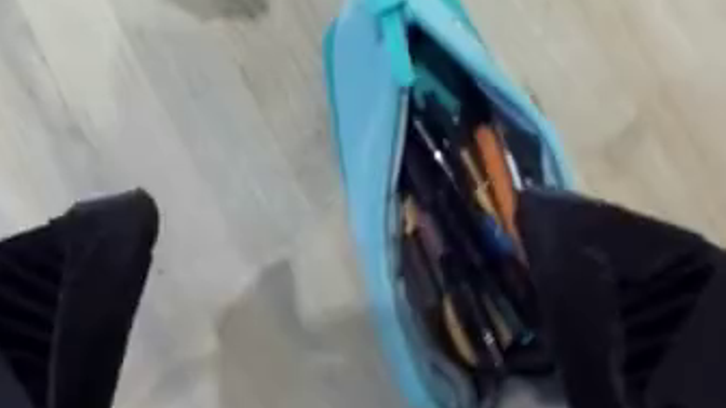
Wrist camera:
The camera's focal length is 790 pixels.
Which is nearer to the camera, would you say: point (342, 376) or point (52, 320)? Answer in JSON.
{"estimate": "point (52, 320)"}
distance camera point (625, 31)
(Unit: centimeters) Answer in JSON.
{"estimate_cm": 44.1}
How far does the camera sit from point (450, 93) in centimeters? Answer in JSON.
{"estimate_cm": 39.9}
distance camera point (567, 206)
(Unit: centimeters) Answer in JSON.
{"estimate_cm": 17.1}
